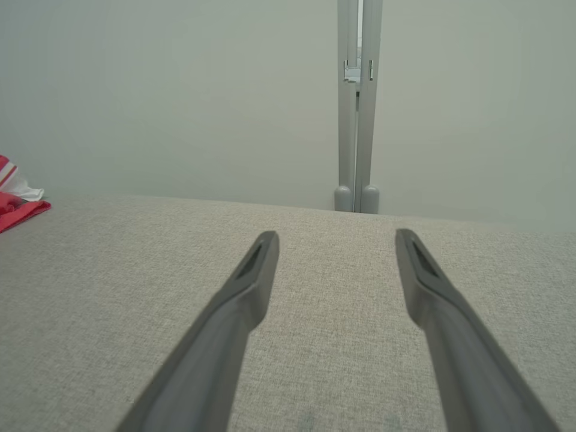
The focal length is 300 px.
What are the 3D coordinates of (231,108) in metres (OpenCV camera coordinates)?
(-0.113, -0.220, 0.622)

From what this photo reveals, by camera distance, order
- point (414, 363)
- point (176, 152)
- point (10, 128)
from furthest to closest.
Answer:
point (10, 128), point (176, 152), point (414, 363)

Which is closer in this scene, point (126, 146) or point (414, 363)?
point (414, 363)

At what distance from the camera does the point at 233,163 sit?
2.258ft

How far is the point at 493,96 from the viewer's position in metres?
0.481

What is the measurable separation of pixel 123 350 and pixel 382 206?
1.838ft

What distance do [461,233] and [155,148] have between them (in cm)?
67.1

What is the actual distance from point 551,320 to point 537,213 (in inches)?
19.86

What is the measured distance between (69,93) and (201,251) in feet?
2.121

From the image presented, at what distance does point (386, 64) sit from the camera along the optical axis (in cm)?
50.8

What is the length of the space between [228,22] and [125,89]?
0.275 meters

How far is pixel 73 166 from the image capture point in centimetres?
80.7

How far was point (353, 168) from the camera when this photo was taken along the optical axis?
2.035 feet

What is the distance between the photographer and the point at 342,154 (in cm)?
60.9

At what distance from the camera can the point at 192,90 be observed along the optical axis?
62.3cm

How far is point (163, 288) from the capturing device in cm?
25.2

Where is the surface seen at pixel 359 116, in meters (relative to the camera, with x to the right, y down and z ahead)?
(0.140, -0.195, 0.564)

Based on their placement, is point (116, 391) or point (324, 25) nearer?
point (116, 391)

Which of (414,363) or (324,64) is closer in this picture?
(414,363)

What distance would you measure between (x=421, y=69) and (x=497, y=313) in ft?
1.483

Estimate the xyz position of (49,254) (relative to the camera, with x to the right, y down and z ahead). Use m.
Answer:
(-0.232, 0.037, 0.313)

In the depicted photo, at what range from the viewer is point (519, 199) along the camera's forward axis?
55.5 cm

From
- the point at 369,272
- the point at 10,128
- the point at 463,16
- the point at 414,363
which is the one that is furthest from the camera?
the point at 10,128
